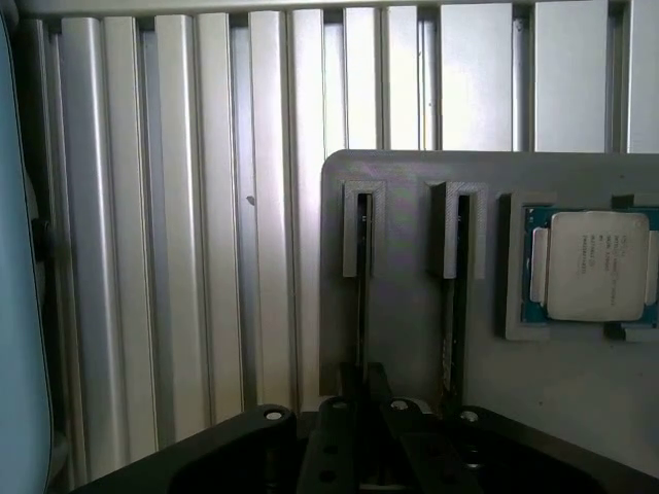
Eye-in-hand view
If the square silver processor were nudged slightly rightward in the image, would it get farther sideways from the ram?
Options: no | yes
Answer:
yes
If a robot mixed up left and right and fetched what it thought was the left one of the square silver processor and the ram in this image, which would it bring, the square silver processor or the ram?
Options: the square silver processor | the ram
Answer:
the square silver processor
